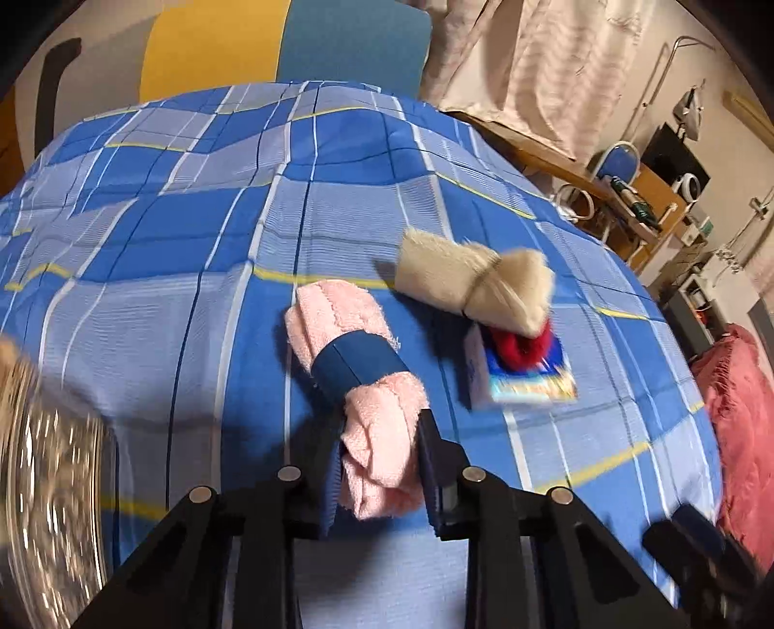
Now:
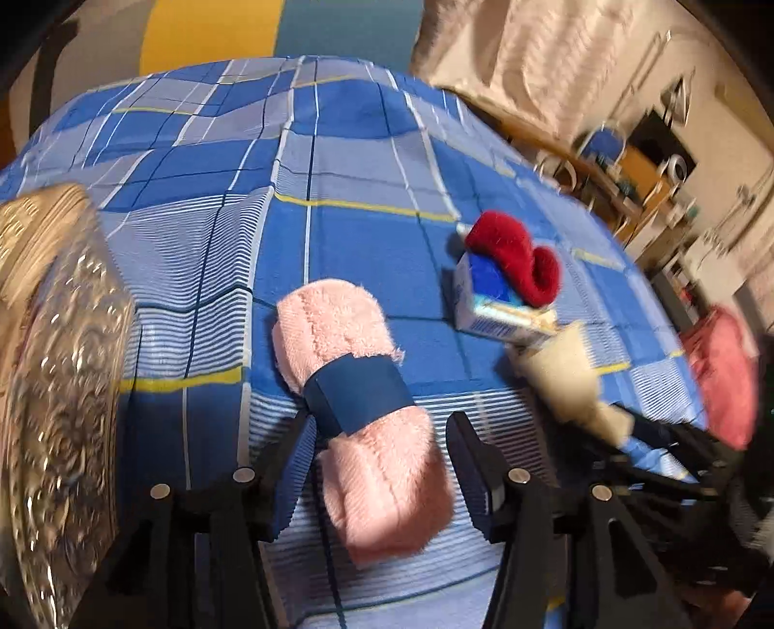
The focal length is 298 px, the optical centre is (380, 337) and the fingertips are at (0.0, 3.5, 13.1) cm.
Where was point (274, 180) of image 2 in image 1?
[252, 253]
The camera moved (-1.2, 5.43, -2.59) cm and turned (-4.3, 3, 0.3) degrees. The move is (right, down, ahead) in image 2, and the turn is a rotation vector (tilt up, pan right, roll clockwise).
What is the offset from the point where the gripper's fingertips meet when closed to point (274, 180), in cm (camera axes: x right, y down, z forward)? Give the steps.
Match in image 1: (252, 253)
Lens distortion: too large to triangulate
Depth by eye ~ 19.9 cm
Right of the camera ~ -8.3 cm
Down from the camera ~ -12.3 cm
Offset = (right, down, depth) - fingertips = (-8.3, -12.3, 19.9) - (0.0, 3.5, 13.1) = (-8.3, -15.8, 6.8) cm
Would the fingertips close on that exact spot? no
